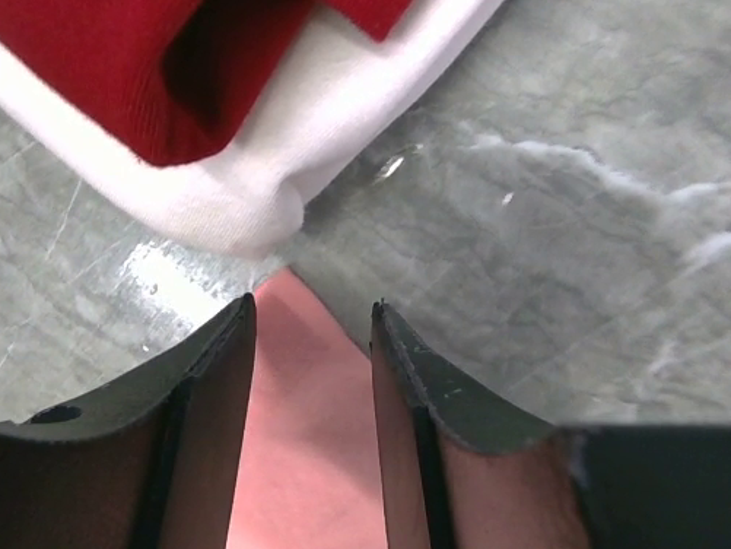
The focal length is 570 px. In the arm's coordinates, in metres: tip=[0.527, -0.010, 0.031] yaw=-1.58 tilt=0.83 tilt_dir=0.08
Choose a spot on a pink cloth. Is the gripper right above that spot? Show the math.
Pink cloth: at (305, 527)
Going straight down, the gripper lands at: (319, 305)
Gap right in the image ≈ -0.003 m
Gap up in the image ≈ -0.068 m
Image right, in the arm's axes = (cos(yaw), sin(yaw)) = (cos(-1.58), sin(-1.58)) = (-0.009, -1.000)
Image up, in the arm's axes = (-sin(yaw), cos(yaw)) = (1.000, -0.009)
Move = gap right · image right + gap up · image up = -0.003 · (-0.009, -1.000) + (-0.068) · (1.000, -0.009) = (-0.068, 0.004) m
Target = tip + move = (0.527, -0.010) + (-0.068, 0.004) = (0.459, -0.006) m
Distance to move = √((-0.068)² + 0.004²) = 0.068 m
Lined up (within 0.02 m)? 0.068 ≥ 0.02, so no
